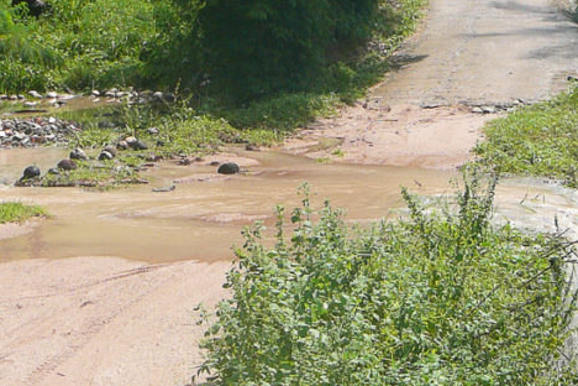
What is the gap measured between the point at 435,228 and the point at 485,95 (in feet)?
25.0

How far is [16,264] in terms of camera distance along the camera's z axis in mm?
8781

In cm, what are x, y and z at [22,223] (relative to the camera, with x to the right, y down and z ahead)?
(-228, 26, 992)

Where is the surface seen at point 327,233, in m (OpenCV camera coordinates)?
(0.23, 0.24, 6.65)

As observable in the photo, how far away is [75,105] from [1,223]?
6.34 metres

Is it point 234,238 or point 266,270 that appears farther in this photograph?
point 234,238

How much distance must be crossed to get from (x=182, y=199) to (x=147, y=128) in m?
3.21

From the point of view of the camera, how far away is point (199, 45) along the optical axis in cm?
1648

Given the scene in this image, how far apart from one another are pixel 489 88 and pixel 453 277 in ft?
29.5

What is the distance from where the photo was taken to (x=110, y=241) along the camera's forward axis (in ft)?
31.0

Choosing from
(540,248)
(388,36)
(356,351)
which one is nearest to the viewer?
(356,351)

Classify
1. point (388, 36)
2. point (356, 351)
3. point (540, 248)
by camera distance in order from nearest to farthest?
point (356, 351), point (540, 248), point (388, 36)

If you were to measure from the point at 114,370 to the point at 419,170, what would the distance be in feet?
19.8

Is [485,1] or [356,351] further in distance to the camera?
[485,1]

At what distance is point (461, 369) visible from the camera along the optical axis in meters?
5.50

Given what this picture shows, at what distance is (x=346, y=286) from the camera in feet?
20.2

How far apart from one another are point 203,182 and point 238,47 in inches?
190

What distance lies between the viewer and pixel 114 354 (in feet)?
22.9

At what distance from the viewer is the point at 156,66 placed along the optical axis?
17.0 metres

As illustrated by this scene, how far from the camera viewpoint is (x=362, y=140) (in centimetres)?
1365

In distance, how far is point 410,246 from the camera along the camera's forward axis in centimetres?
740

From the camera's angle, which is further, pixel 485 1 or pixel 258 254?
pixel 485 1

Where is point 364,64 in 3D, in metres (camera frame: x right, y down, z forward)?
(1.16, -1.96, 17.23)
